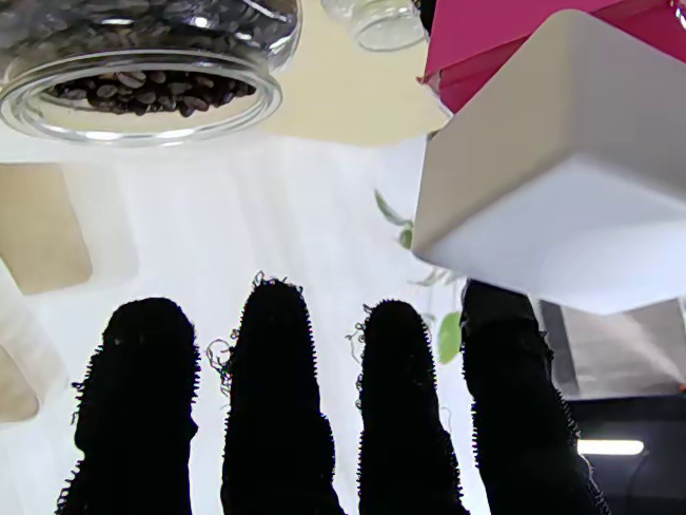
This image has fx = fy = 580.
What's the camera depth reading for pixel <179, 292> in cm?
62.8

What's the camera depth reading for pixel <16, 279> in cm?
51.3

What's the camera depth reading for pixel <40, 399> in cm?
49.9

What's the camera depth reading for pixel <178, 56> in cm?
18.8

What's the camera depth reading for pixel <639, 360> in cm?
290.2

